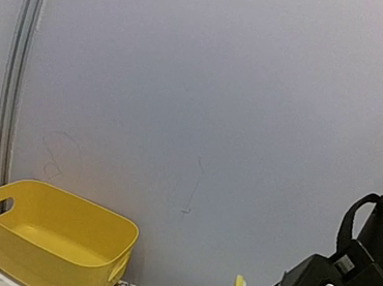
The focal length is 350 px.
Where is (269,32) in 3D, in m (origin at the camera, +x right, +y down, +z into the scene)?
(0.136, -0.203, 0.602)

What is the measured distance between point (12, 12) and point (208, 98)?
17.95 inches

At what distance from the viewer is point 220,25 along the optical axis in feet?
2.029

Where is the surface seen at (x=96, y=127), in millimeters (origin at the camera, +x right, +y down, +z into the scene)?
(-195, -34, 704)

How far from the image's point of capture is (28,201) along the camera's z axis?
0.742 meters

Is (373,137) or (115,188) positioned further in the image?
(115,188)

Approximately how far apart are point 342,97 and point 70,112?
1.777 ft

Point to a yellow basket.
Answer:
(58,237)

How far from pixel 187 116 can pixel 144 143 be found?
10.1cm

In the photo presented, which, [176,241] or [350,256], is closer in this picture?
[350,256]

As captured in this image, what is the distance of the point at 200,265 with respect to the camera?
0.707 m

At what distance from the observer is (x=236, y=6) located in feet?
1.990

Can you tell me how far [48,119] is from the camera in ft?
2.385

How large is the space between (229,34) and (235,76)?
80mm

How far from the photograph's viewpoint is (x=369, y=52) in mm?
566

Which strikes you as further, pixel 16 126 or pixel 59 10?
pixel 16 126

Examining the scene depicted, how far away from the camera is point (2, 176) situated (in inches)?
29.94

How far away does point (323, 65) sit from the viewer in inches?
23.21
